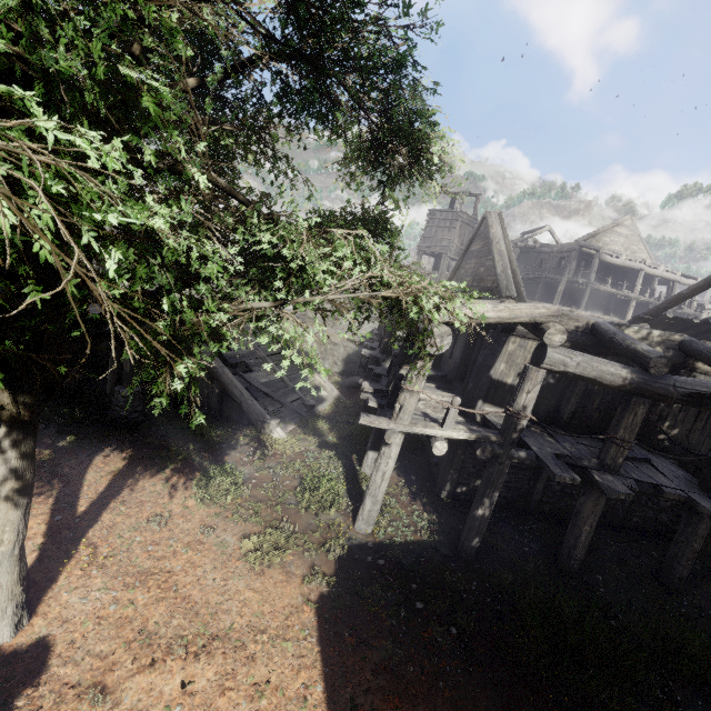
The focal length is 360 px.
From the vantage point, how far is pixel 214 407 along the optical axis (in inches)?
511

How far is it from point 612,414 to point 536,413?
79.4 inches

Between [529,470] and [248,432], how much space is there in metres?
8.84

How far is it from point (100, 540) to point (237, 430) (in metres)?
5.42

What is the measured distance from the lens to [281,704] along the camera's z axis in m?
4.86

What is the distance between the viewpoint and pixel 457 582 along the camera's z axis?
7348mm

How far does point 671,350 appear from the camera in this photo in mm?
9250

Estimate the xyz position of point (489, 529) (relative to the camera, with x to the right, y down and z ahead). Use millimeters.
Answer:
(3410, 4428, 9055)

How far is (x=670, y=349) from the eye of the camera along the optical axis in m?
9.27

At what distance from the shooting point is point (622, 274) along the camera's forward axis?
30078 millimetres

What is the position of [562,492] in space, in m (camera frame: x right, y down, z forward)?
(5.88, 3.90, 10.09)

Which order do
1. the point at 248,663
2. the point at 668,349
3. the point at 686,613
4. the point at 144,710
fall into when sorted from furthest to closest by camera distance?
the point at 668,349 → the point at 686,613 → the point at 248,663 → the point at 144,710

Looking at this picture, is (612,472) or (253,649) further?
(612,472)

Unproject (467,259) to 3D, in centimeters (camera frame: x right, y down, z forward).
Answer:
(472, -406, 1502)

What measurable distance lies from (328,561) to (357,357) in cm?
1397

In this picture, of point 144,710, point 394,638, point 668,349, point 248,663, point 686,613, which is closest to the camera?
point 144,710

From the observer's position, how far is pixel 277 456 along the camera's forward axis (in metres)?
11.0

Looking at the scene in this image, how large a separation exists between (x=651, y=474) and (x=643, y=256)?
103 ft

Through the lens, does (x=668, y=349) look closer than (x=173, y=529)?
No

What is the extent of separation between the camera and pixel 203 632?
5.61 metres

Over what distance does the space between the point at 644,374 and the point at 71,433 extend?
47.4 ft

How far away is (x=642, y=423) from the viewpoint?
31.7ft

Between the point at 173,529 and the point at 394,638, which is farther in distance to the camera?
the point at 173,529
